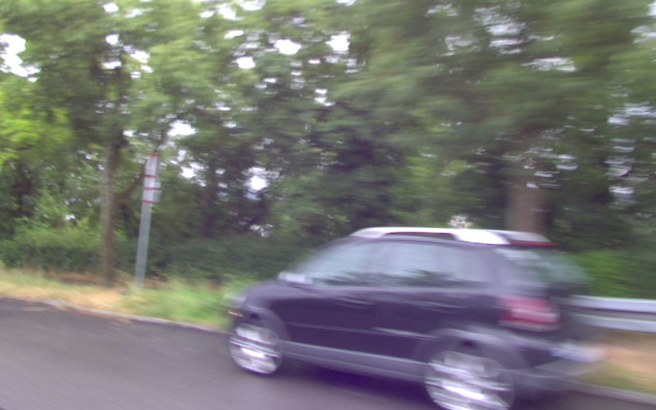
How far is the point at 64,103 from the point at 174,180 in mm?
4112

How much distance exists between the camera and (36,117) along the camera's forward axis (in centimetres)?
1302

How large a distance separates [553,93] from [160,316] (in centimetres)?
714

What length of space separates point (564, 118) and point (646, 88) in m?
1.83

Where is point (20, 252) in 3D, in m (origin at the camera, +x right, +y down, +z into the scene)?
(-11.81, 1.75, 23.59)

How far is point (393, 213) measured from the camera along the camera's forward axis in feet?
45.4

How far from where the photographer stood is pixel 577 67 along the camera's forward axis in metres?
7.73

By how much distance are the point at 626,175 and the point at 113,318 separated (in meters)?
10.8

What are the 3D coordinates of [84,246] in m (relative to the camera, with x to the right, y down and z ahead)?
(-8.59, 1.43, 21.79)

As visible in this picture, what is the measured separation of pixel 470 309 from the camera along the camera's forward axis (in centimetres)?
503

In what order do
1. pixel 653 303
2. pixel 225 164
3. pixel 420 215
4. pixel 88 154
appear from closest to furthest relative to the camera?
pixel 653 303, pixel 420 215, pixel 88 154, pixel 225 164

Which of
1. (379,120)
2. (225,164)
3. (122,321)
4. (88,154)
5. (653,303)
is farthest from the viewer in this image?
(225,164)

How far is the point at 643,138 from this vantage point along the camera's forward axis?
10.4m

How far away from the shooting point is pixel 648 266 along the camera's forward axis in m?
9.81

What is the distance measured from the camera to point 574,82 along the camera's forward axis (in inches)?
262

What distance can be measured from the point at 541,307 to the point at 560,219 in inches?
295

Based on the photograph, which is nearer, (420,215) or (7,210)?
(420,215)

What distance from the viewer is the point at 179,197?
16860 millimetres

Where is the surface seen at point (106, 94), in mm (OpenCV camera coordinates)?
(-4728, -2300, 13258)

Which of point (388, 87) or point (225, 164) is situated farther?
point (225, 164)

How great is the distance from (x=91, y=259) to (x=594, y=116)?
666 inches

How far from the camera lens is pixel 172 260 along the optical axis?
1852 cm

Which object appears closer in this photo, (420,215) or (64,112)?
(64,112)
